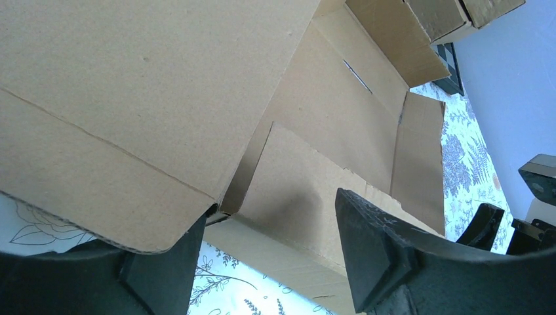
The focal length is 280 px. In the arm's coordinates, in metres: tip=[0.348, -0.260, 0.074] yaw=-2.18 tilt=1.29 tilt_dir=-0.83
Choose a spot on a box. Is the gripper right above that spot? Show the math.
Box: pixel (450, 19)
Where the gripper would land: (275, 196)
Offset right in the picture: about 0.313 m
Offset up in the picture: about 0.311 m
Picture right, in the arm's axes = (cos(yaw), sin(yaw)) = (cos(-2.18), sin(-2.18)) = (-0.572, -0.820)
Picture up, in the arm's axes = (-sin(yaw), cos(yaw)) = (0.820, -0.572)
Move = offset right * picture right + offset up * picture up = 0.313 * (-0.572, -0.820) + 0.311 * (0.820, -0.572) = (0.076, -0.435) m
Target = tip + move = (0.348, -0.260) + (0.076, -0.435) = (0.424, -0.695) m
Length of the move = sqrt(0.076^2 + (-0.435)^2) = 0.442 m
Lined up (within 0.02 m)? 0.442 >= 0.02, so no
